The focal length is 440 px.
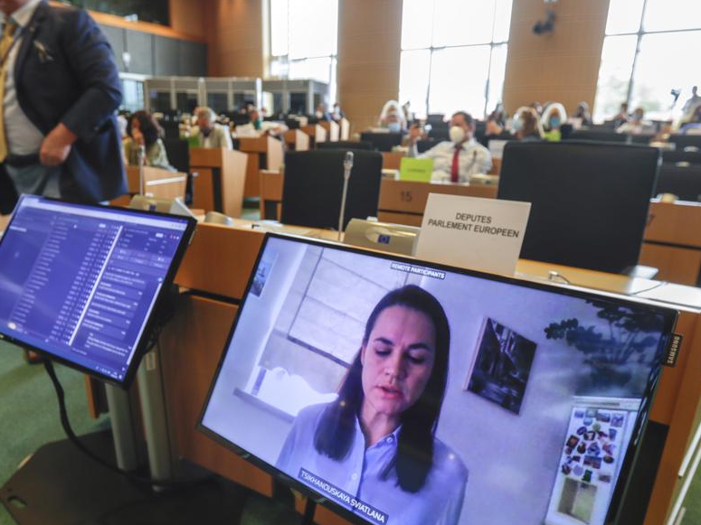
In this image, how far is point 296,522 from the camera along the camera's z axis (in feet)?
4.37

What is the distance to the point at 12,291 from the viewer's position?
39.7 inches

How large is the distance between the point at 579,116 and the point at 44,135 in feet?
29.8

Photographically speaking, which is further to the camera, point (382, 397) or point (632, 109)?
point (632, 109)

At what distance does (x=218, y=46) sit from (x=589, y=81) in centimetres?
1169

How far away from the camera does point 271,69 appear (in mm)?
14323

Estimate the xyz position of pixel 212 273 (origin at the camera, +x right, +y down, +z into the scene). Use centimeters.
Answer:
(-35, 3, 111)

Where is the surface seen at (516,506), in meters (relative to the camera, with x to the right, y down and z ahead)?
(0.17, 0.25, 0.47)

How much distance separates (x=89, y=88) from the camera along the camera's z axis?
146cm

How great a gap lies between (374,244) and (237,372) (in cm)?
35

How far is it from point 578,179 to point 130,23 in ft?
49.2

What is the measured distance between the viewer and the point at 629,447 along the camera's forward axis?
424mm

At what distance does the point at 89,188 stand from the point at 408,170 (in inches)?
65.7

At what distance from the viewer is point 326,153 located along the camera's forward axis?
87.1 inches

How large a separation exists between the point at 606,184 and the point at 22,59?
6.77 feet

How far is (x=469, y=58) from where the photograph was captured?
11061 millimetres

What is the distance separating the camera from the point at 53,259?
0.98m

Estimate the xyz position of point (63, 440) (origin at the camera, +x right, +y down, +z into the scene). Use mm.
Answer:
(-1041, 645, 1581)

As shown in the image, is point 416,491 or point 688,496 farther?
point 688,496

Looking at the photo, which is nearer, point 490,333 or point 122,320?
point 490,333

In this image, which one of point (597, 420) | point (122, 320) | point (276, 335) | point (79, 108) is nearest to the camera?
point (597, 420)

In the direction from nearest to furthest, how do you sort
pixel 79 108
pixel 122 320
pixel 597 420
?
pixel 597 420 → pixel 122 320 → pixel 79 108

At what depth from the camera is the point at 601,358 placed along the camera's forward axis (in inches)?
17.6
